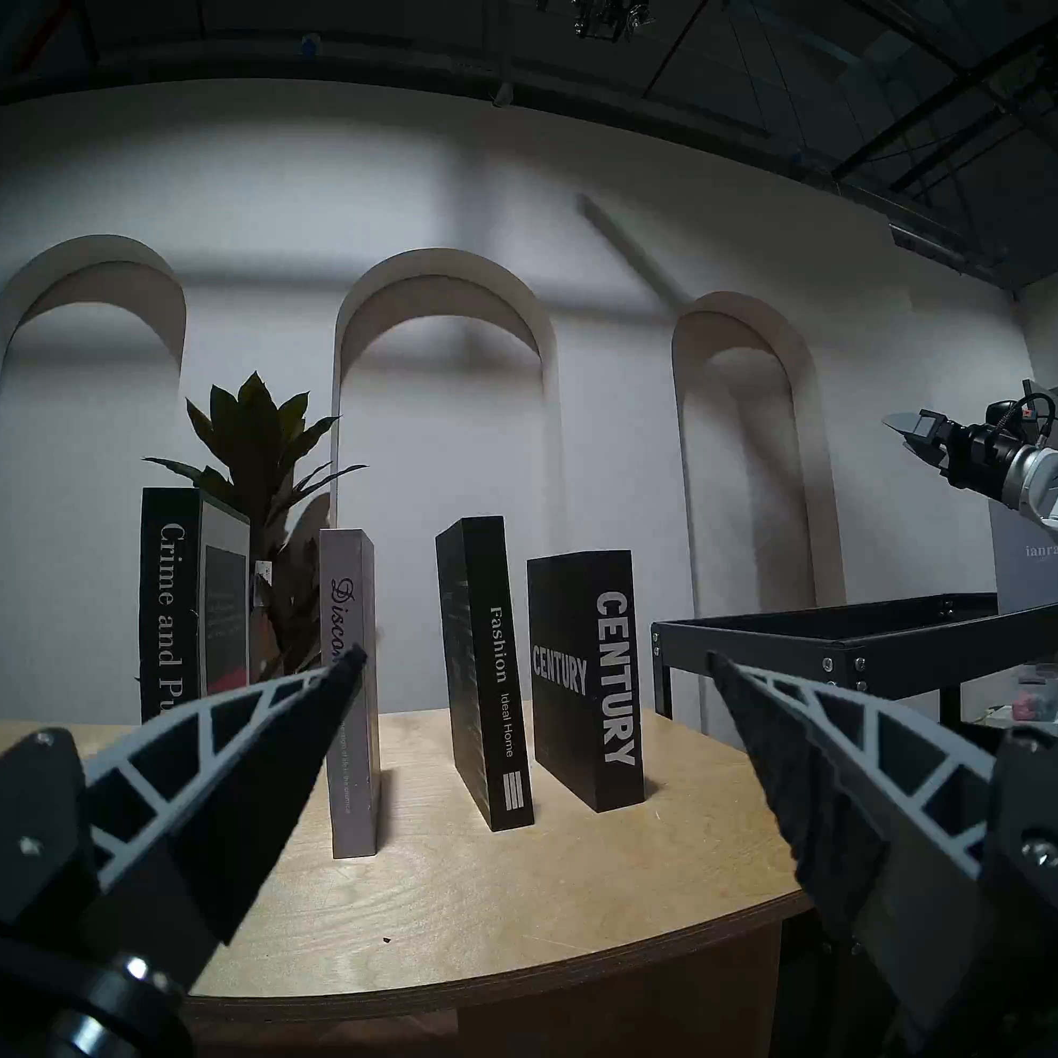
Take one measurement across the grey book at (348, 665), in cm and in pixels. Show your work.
True size ≈ 23.8 cm
Edge pixels: (345, 529), (354, 856)
Size in the image = √((354 - 345)² + (856 - 529)²) = 327 px
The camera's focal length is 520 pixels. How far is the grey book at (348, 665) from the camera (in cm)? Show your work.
Depth = focal length · true size / size in the image = 520 · 23.8 / 327 = 37.8 cm
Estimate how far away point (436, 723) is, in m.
0.721
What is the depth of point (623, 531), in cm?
190.2
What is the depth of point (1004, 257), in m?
3.214
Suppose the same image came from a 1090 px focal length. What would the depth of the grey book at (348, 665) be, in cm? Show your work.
Depth = focal length · true size / size in the image = 1090 · 23.8 / 327 = 79.3 cm
